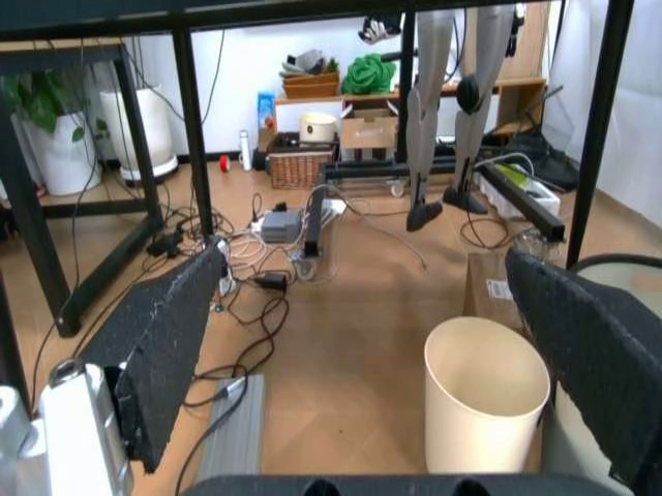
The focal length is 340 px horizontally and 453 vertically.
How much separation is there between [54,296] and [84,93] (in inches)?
65.75

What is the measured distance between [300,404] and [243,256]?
0.771 metres

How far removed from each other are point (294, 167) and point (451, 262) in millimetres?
1113

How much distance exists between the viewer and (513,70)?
2.150 metres

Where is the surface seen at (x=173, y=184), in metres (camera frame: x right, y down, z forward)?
(-1.120, -0.353, 2.405)

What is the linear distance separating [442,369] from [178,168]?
2.503 m

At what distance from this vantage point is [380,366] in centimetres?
102.0

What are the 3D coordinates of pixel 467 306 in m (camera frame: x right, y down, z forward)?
(0.412, 0.127, 0.986)

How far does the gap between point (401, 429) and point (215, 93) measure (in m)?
2.367

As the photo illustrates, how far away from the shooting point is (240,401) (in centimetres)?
89.3

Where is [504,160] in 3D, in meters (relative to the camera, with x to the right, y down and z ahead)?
(1.029, -0.389, 1.938)

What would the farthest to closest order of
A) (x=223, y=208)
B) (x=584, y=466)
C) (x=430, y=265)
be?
(x=223, y=208) > (x=430, y=265) > (x=584, y=466)

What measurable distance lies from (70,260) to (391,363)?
1.606 m

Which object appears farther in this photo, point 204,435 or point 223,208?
point 223,208

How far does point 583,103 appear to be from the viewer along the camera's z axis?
1.816m

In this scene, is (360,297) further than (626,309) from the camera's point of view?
Yes

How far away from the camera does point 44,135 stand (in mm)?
2194

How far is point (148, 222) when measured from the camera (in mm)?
1741

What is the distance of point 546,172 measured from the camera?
1.883 m

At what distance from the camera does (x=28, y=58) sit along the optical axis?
1.069m

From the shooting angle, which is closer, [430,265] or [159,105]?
[430,265]

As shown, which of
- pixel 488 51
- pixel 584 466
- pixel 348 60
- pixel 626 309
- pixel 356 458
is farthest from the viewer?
pixel 348 60

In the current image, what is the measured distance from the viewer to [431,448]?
68.8cm
